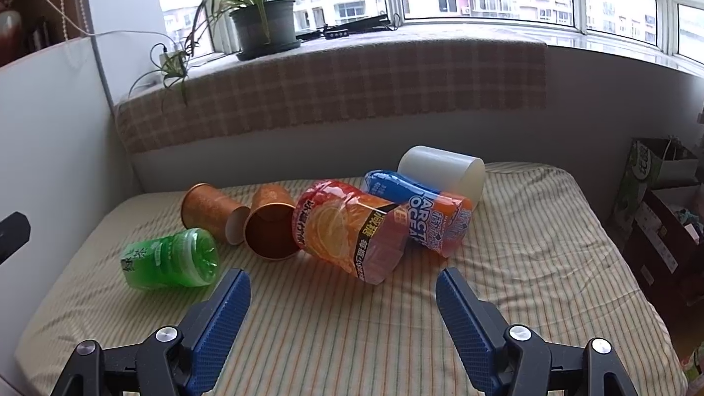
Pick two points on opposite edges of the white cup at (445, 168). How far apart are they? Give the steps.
Real span ≈ 10.6 cm
Edge pixels: (407, 150), (483, 186)
Span in the image = √((483 - 407)² + (186 - 150)²) = 84 px
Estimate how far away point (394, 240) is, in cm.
28.6
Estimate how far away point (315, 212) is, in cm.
28.8
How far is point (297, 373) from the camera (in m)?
0.220
